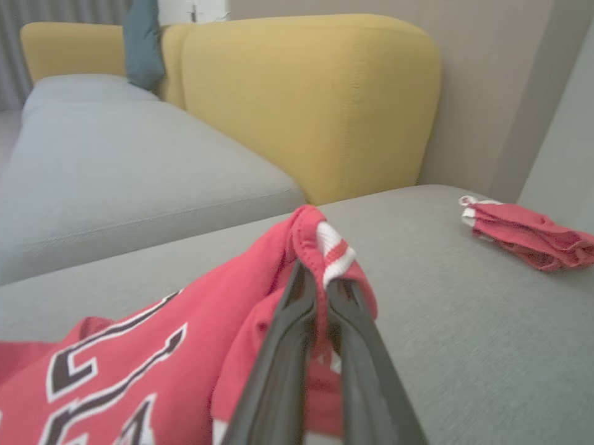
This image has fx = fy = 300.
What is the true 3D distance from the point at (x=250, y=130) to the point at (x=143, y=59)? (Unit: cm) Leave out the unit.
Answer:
105.9
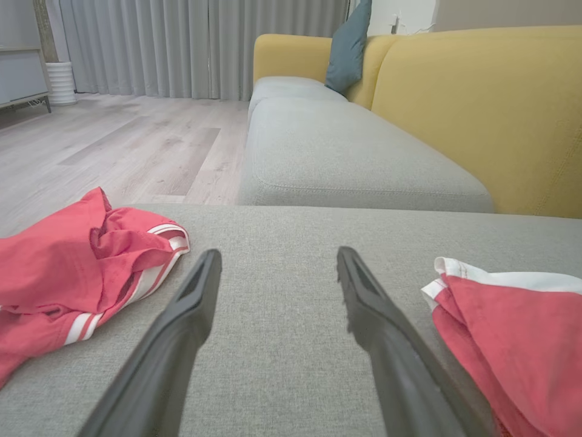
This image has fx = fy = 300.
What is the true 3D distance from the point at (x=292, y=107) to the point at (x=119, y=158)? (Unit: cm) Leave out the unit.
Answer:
104.9
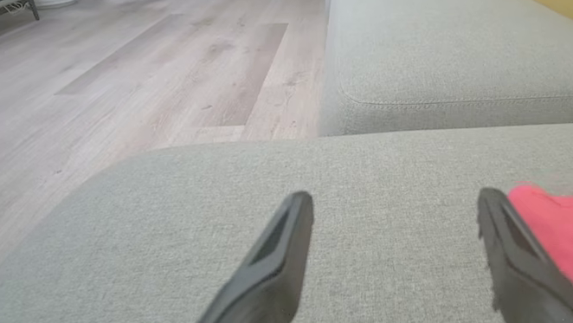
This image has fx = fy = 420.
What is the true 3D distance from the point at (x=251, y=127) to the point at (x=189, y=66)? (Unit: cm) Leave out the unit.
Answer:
68.1
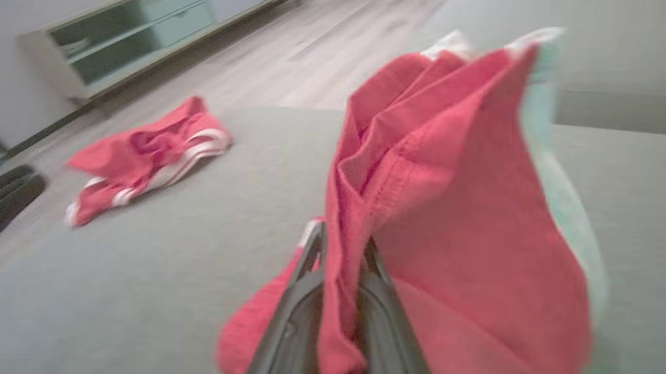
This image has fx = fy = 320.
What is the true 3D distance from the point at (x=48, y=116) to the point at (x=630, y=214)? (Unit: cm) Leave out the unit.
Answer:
253.5
